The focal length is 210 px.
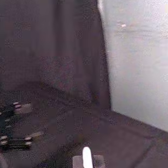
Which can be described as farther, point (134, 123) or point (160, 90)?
point (160, 90)

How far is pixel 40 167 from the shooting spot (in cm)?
45.2

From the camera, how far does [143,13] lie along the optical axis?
766mm

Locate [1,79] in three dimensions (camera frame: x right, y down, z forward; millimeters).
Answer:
(-333, -17, 840)

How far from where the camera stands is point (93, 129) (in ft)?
1.788

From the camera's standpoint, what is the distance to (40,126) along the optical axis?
0.591 m

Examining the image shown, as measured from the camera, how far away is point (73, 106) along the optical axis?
2.188 ft

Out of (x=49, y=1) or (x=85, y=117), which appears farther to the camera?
(x=49, y=1)

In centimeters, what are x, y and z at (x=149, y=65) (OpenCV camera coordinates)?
(25.2, -7.1, 82.8)

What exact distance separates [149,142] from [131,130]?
5.7 cm

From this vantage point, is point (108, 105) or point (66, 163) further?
point (108, 105)

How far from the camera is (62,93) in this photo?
2.503 ft

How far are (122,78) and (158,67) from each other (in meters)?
0.185

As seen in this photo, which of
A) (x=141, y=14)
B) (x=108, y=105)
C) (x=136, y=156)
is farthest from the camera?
(x=108, y=105)

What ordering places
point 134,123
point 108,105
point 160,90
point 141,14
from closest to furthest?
point 134,123, point 141,14, point 160,90, point 108,105

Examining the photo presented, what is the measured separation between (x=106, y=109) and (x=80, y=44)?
1.299ft

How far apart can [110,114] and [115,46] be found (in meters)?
0.406

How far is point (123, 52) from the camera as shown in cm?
89.3

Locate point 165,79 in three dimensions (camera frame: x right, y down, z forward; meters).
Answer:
(0.300, -0.018, 0.802)

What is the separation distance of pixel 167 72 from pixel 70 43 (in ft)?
1.319

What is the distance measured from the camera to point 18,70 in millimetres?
869

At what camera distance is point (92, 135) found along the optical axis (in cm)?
52.6

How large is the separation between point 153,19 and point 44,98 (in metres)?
0.470
